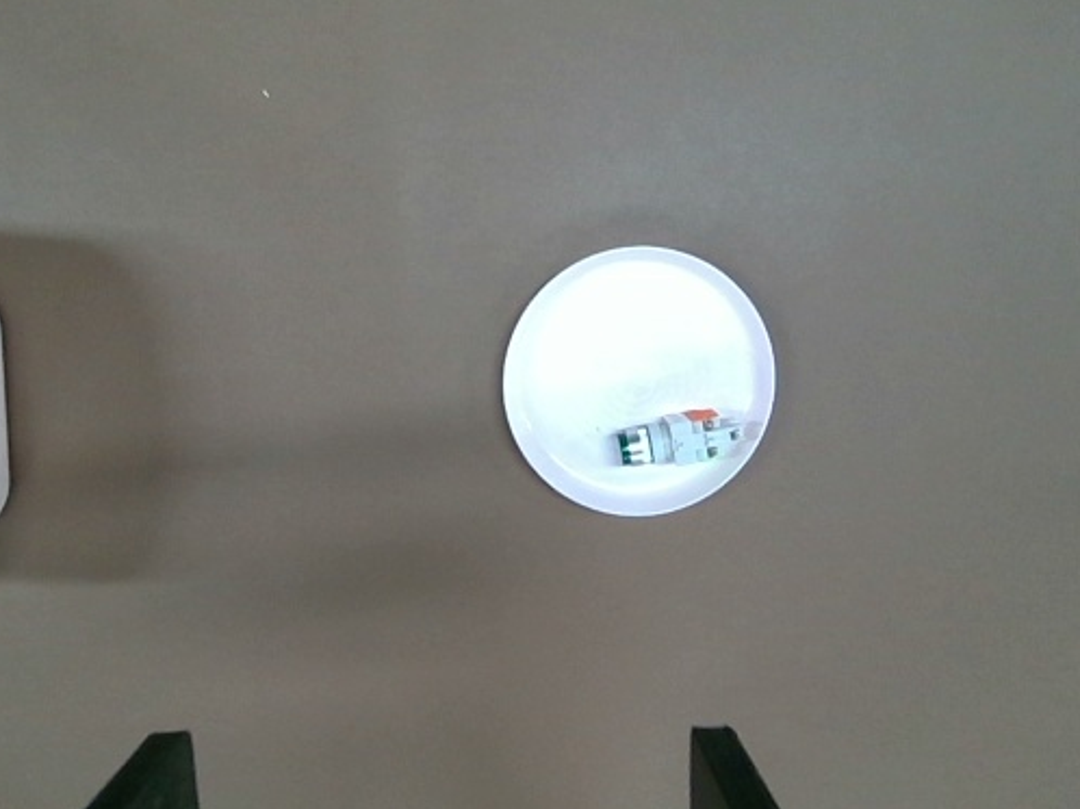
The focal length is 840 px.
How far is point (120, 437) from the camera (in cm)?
61.3
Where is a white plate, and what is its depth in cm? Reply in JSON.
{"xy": [636, 337], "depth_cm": 58.0}
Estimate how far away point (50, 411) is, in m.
0.611
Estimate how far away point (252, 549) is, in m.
0.624
